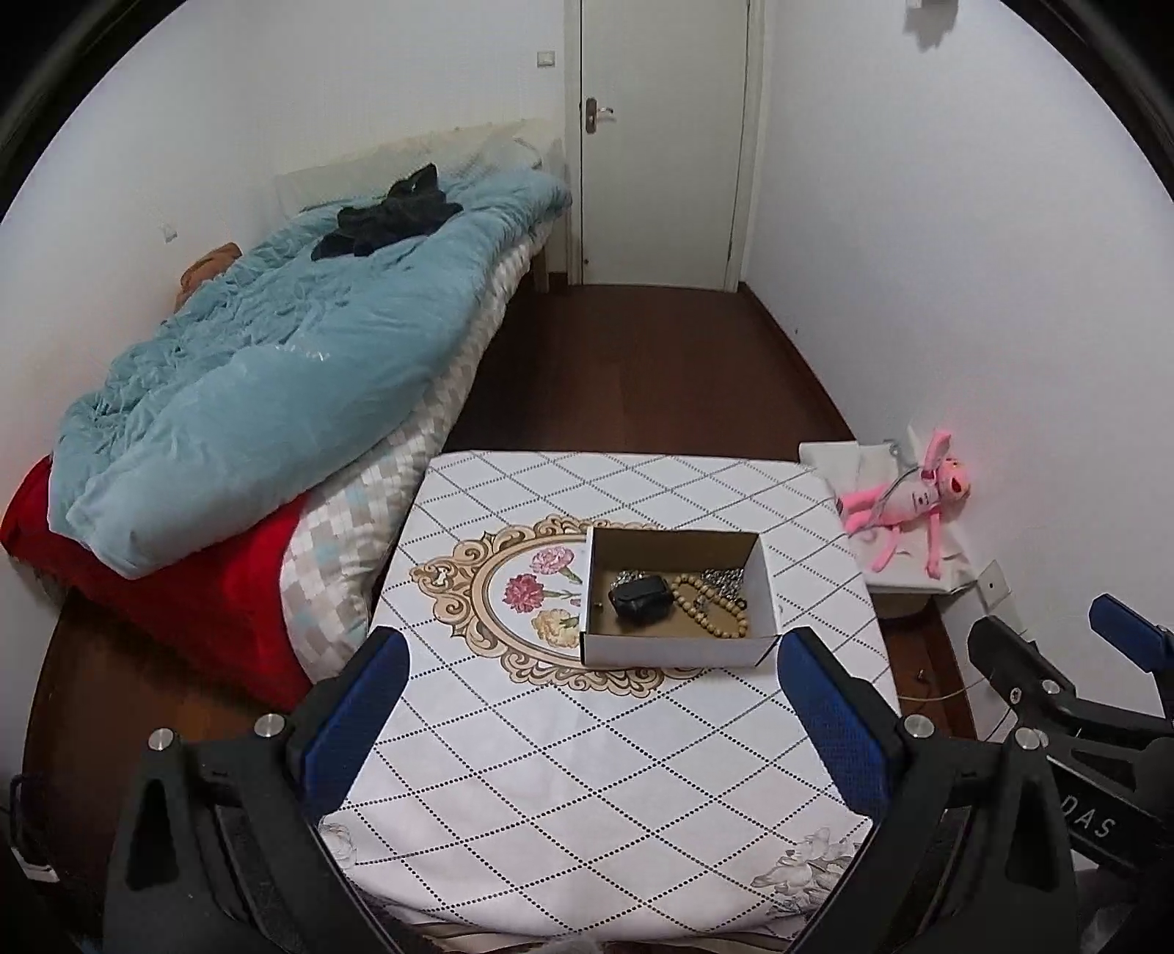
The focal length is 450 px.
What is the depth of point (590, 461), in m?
0.615
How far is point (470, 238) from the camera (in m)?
1.034
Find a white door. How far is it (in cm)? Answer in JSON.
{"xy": [661, 140], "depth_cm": 163.2}
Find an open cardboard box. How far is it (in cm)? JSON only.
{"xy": [676, 650], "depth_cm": 38.1}
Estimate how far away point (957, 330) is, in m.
0.712
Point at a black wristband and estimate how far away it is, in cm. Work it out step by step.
Pixel: (640, 596)
Edges: (617, 614), (671, 587)
Apparent span = √((671 − 617)² + (614 − 587)²) = 60 px
True span ≈ 5.8 cm
Distance = focal length × true span ÷ apparent span = 450 × 5.8 ÷ 60 = 43.5 cm
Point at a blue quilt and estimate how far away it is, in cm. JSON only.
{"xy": [294, 382], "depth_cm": 47.8}
